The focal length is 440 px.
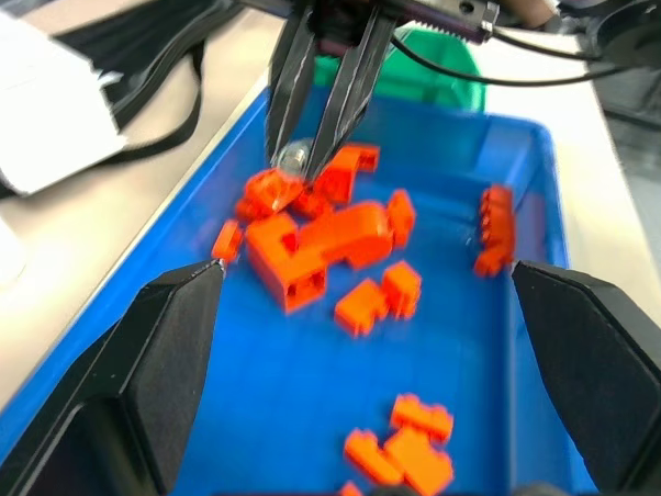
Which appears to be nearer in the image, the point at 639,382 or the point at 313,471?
the point at 639,382

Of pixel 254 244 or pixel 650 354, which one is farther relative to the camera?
pixel 254 244

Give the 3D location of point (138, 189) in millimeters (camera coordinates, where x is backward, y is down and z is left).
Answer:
(-350, -48, 155)

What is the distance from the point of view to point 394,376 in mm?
241

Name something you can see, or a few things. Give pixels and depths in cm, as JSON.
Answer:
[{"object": "green bin", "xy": [449, 91], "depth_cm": 34.7}]

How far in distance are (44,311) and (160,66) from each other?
29.1 centimetres

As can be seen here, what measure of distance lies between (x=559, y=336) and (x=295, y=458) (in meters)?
0.166

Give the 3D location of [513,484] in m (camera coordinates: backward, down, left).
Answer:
(-0.201, 0.112, -0.086)

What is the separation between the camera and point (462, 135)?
35.4 centimetres

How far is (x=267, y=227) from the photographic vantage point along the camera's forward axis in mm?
279

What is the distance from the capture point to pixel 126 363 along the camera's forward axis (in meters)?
0.061

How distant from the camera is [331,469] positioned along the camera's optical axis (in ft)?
0.679

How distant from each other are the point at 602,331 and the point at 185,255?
0.232 m

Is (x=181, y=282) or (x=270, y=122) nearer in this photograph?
(x=181, y=282)

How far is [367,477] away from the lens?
20.3cm

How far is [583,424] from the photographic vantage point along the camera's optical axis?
0.243 ft

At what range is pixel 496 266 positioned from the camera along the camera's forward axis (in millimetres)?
290

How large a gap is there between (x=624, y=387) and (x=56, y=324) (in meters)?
0.289
